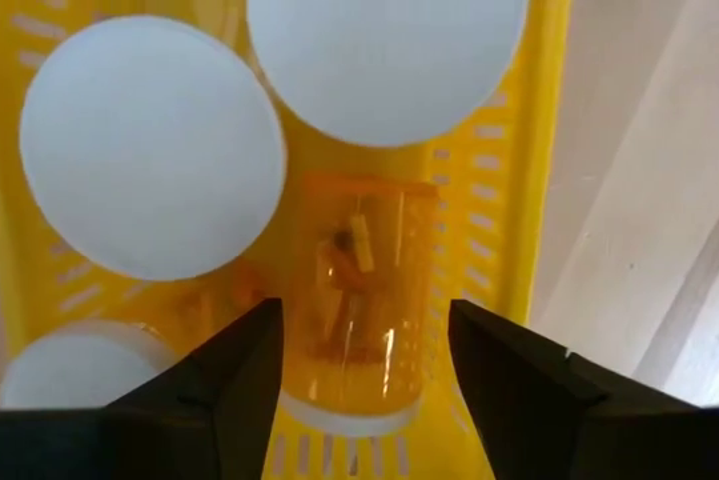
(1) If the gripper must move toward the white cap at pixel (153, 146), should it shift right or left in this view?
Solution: left
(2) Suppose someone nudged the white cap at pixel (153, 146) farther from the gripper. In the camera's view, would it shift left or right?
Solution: left
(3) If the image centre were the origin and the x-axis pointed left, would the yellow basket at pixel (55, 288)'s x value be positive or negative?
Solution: positive
